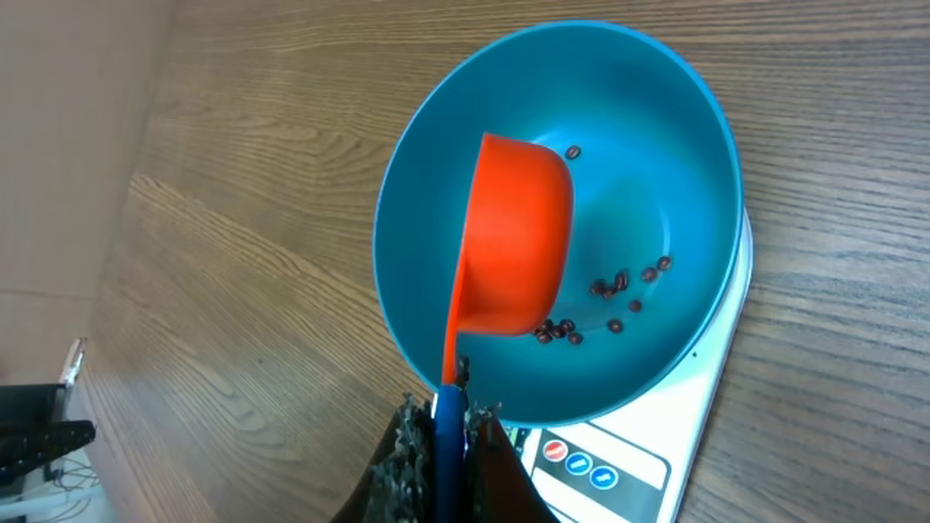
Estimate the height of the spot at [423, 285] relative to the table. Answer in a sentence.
The spot at [423, 285] is 76 millimetres above the table.
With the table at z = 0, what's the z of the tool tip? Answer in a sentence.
The fingertips are 188 millimetres off the table.
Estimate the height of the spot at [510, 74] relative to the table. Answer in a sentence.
The spot at [510, 74] is 88 millimetres above the table.
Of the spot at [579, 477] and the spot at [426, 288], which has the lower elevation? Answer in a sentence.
The one that's lower is the spot at [579, 477].
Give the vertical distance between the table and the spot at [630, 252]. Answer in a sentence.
The spot at [630, 252] is 31 millimetres above the table.
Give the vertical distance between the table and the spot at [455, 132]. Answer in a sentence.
The spot at [455, 132] is 82 millimetres above the table.
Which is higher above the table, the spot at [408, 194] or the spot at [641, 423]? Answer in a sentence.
Of the spot at [408, 194] and the spot at [641, 423], the spot at [408, 194] is higher.
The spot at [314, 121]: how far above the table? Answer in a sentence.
The spot at [314, 121] is 0 millimetres above the table.
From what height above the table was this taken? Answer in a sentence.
The camera is 268 millimetres above the table.
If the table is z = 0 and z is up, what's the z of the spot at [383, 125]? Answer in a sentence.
Measured up from the table, the spot at [383, 125] is at 0 millimetres.
